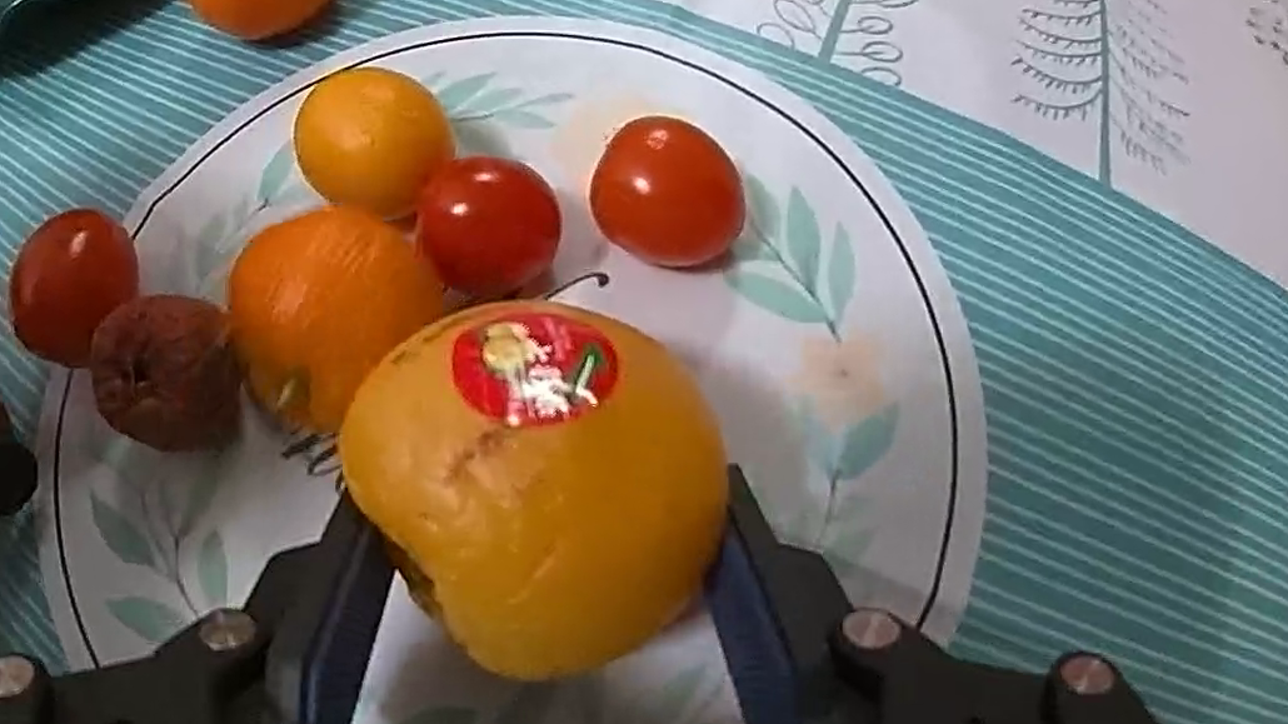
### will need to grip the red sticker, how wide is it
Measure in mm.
21 mm

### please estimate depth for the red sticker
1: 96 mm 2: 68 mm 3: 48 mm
1: 96 mm

